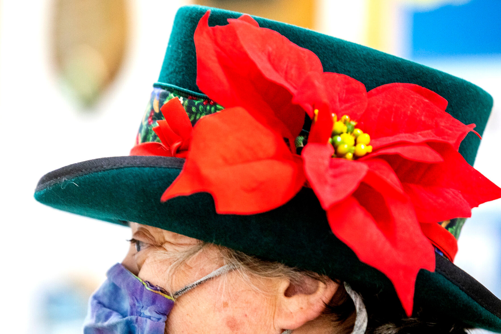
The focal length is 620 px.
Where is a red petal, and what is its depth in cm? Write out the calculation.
Location: (239, 165)
Edge pixels: (188, 153), (304, 178)
Size in pixels = √((304 - 188)² + (178 - 153)²) = 119 px
Physical size ≈ 5.7 cm
Distance = focal length · physical size / size in pixels = 620 · 5.7 / 119 = 29.7 cm
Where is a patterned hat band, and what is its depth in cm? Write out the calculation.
Location: (211, 106)
Edge pixels: (151, 99), (457, 237)
Size in pixels = √((457 - 151)² + (237 - 99)²) = 336 px
Physical size ≈ 21.0 cm
Distance = focal length · physical size / size in pixels = 620 · 21.0 / 336 = 38.8 cm
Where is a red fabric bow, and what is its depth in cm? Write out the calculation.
Location: (169, 133)
Edge pixels: (154, 155), (184, 110)
Size in pixels = √((184 - 154)² + (155 - 110)²) = 54 px
Physical size ≈ 3.2 cm
Distance = focal length · physical size / size in pixels = 620 · 3.2 / 54 = 36.7 cm
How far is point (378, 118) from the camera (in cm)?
33.3
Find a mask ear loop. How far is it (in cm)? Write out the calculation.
Location: (204, 279)
Edge pixels: (172, 296), (232, 265)
Size in pixels = √((232 - 172)² + (296 - 265)²) = 68 px
Physical size ≈ 4.2 cm
Distance = focal length · physical size / size in pixels = 620 · 4.2 / 68 = 38.3 cm
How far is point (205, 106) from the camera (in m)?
0.375
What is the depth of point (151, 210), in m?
0.345
